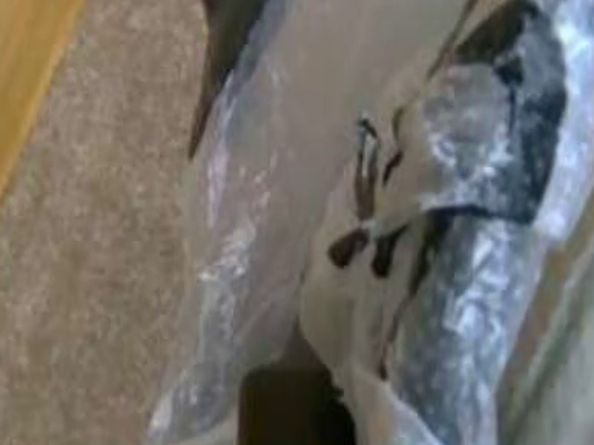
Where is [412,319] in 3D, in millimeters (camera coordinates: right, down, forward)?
(14, 9, 96)

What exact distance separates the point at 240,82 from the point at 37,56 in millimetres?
278

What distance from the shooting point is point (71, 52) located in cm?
42.9

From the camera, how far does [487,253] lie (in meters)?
0.095

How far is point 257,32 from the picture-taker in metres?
0.160

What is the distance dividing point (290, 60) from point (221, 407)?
5.5cm

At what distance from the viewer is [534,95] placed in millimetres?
96

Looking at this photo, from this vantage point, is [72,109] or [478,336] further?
[72,109]

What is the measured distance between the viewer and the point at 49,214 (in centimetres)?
40.4

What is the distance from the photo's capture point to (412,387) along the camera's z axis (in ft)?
0.307

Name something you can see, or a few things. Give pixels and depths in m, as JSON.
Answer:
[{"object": "small bag-lined trash bin", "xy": [441, 304], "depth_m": 0.094}]

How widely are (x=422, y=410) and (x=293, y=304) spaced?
0.054 meters

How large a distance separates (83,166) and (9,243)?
1.98 inches

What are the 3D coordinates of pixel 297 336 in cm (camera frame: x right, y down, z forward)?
(0.0, 1.6, 14.0)

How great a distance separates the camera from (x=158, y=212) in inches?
15.88

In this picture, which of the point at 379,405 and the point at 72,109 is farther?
the point at 72,109

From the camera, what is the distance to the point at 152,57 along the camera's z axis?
1.395ft
